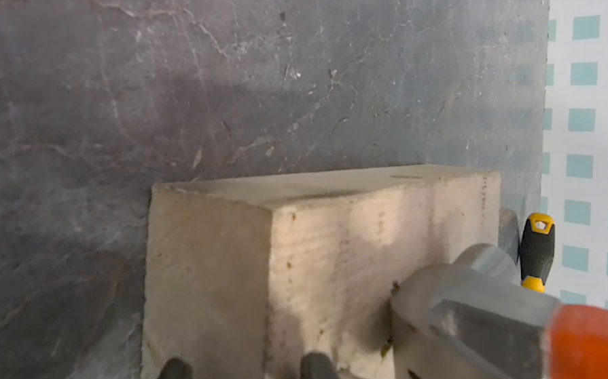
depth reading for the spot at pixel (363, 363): 5.1 inches
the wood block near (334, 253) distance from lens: 4.4 inches
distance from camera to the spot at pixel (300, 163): 6.6 inches
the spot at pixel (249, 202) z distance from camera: 3.7 inches
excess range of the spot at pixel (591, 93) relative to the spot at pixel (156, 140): 22.0 inches
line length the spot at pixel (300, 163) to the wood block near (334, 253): 2.4 inches
